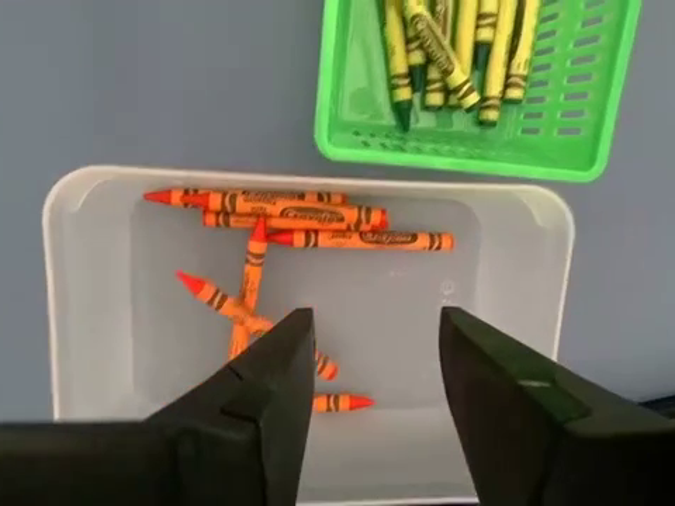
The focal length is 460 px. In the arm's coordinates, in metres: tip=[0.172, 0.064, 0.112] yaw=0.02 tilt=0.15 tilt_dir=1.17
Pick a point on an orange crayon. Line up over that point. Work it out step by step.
Orange crayon: pixel (378, 239)
Spot straight below the gripper: (346, 241)
Offset right in the picture ≈ 0.016 m
Offset up in the picture ≈ 0.000 m
Picture right, in the arm's axes = (cos(yaw), sin(yaw)) = (cos(0.02), sin(0.02)) = (1.000, 0.020)
Picture up, in the arm's axes = (-sin(yaw), cos(yaw)) = (-0.020, 1.000)
Move = offset right × picture right + offset up × picture up = 0.016 × (1.000, 0.020) + 0.000 × (-0.020, 1.000) = (0.016, 0.000) m
Target = tip + move = (0.172, 0.064) + (0.016, 0.000) = (0.188, 0.064) m
Distance to move = √(0.016² + 0.000²) = 0.016 m
Lined up already (within 0.02 m)? 0.016 < 0.02, so yes
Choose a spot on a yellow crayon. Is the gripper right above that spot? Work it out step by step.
Yellow crayon: pixel (435, 44)
Spot straight below the gripper: (346, 241)
Offset right in the picture ≈ 0.038 m
Offset up in the picture ≈ 0.086 m
Picture right, in the arm's axes = (cos(yaw), sin(yaw)) = (cos(0.02), sin(0.02)) = (1.000, 0.020)
Picture up, in the arm's axes = (-sin(yaw), cos(yaw)) = (-0.020, 1.000)
Move = offset right × picture right + offset up × picture up = 0.038 × (1.000, 0.020) + 0.086 × (-0.020, 1.000) = (0.036, 0.087) m
Target = tip + move = (0.172, 0.064) + (0.036, 0.087) = (0.208, 0.151) m
Distance to move = √(0.036² + 0.087²) = 0.094 m
Lined up (within 0.02 m)? 0.094 ≥ 0.02, so no
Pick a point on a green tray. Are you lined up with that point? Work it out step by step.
Green tray: pixel (547, 142)
Spot straight below the gripper: (346, 241)
Offset right in the picture ≈ 0.084 m
Offset up in the picture ≈ 0.044 m
Picture right, in the arm's axes = (cos(yaw), sin(yaw)) = (cos(0.02), sin(0.02)) = (1.000, 0.020)
Picture up, in the arm's axes = (-sin(yaw), cos(yaw)) = (-0.020, 1.000)
Move = offset right × picture right + offset up × picture up = 0.084 × (1.000, 0.020) + 0.044 × (-0.020, 1.000) = (0.083, 0.046) m
Target = tip + move = (0.172, 0.064) + (0.083, 0.046) = (0.255, 0.110) m
Distance to move = √(0.083² + 0.046²) = 0.095 m
Lined up (within 0.02 m)? 0.095 ≥ 0.02, so no
